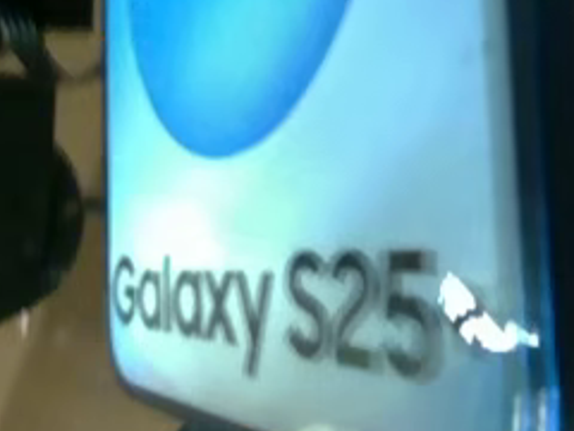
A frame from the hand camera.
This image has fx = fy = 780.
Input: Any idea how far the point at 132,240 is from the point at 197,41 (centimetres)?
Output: 2.8 cm
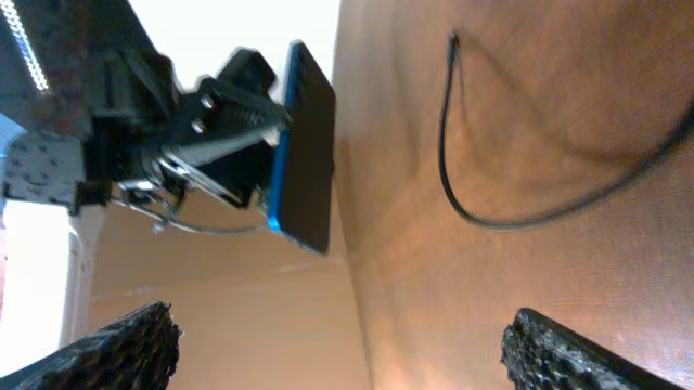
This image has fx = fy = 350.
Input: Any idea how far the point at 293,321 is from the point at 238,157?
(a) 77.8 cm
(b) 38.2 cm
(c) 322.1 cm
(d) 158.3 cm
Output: a
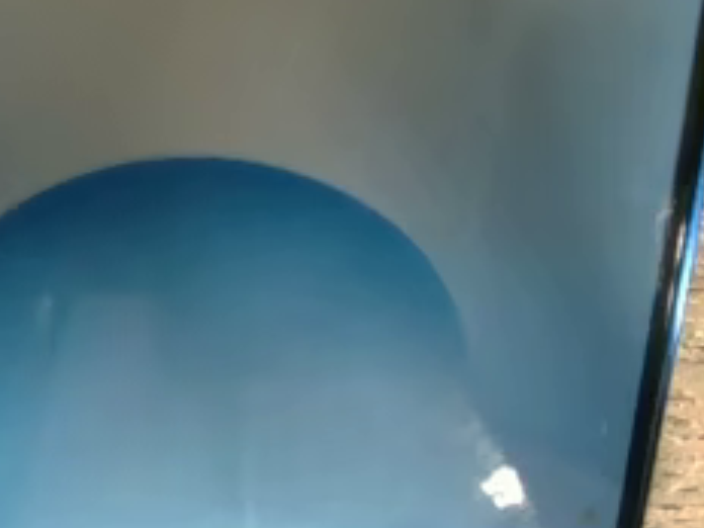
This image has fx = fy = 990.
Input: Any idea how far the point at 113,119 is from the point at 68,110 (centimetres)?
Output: 0.3 cm
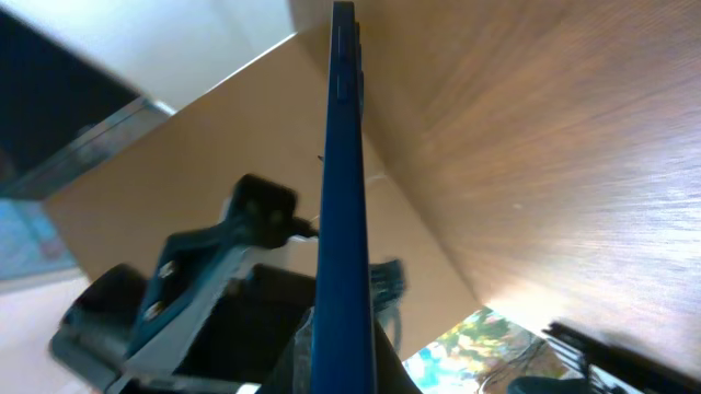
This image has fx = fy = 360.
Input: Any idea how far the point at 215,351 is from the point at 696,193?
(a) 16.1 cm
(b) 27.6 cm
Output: b
